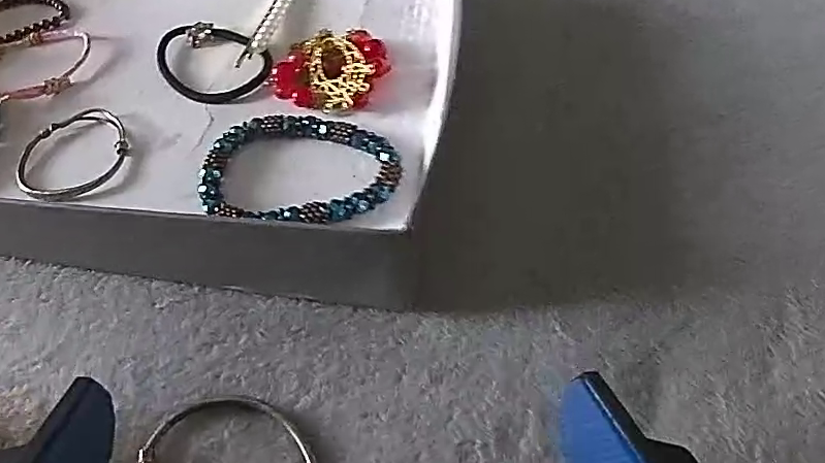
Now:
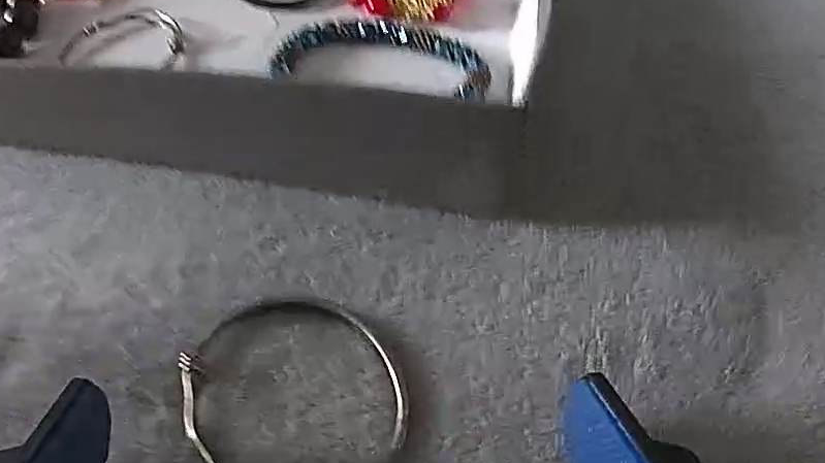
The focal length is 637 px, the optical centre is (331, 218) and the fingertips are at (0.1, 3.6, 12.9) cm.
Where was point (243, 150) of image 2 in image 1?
[180, 263]
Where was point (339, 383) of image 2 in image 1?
out of view
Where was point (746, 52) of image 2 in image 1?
[673, 95]
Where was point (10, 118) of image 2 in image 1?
out of view
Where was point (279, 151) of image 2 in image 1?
[211, 263]
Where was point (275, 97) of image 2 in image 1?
[202, 224]
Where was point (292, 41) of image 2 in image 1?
[222, 142]
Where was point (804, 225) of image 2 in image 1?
[709, 289]
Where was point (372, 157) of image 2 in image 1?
[285, 272]
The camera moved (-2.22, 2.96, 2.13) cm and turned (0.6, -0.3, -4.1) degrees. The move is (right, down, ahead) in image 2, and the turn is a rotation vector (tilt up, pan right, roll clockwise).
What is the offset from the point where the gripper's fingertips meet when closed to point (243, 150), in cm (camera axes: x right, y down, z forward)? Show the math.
Match in image 1: (180, 263)
Lens distortion: small
Corrected for the turn = (180, 263) rotated by (-0.6, 0.3, 4.1) degrees = (180, 259)
Parallax in y = 259 - 150 = 109 px
Pixels from centre = 259 - 218 = 41 px
Depth = (focal length * move down - pixels from centre * move ahead) / parallax = (637 * 2.96 - 41 * 2.13) / 109 = (1885.52 - 87.33) / 109 = 1798.19 / 109 = 16.5 cm
Right of the camera = (x - centre x) * depth / focal length = (243 - 331) * 16.5 / 637 = -2.3 cm
Down from the camera = (y - centre y) * depth / focal length = (150 - 218) * 16.5 / 637 = -1.8 cm
From the fingertips = (right, down, depth) - fingertips = (-2.3, -1.8, 16.5) - (0.1, 3.6, 12.9) = (-2.4, -5.4, 3.6) cm
If I closed now, would that point be between the fingertips? no
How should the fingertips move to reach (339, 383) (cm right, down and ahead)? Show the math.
Match in image 1: out of view, so can't triangulate
Depth by eye ~ 12.9 cm
Right of the camera = (x - centre x) * depth / focal length = (339 - 331) * 12.9 / 637 = 0.2 cm
Down from the camera = (y - centre y) * depth / focal length = (383 - 218) * 12.9 / 637 = 3.3 cm
From the fingertips = (right, down, depth) - fingertips = (0.2, 3.3, 12.9) - (0.1, 3.6, 12.9) = (0.1, -0.3, 0.0) cm
If I closed now, would that point be between the fingertips? yes
